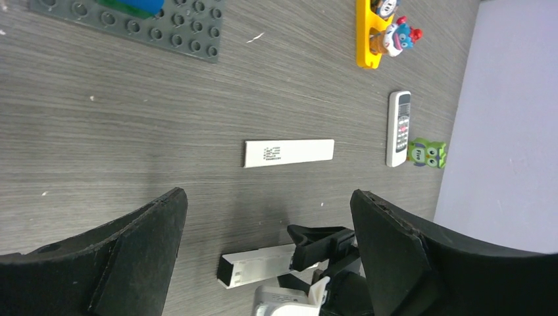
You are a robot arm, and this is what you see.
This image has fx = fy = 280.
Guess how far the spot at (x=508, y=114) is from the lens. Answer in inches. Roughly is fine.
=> 27 in
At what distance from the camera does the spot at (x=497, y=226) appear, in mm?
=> 703 mm
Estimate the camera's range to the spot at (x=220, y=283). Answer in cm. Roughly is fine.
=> 31 cm
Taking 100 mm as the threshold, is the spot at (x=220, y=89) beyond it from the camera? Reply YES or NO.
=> YES
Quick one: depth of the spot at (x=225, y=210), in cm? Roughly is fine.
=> 30 cm
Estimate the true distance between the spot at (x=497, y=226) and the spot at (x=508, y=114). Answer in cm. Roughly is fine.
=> 28 cm
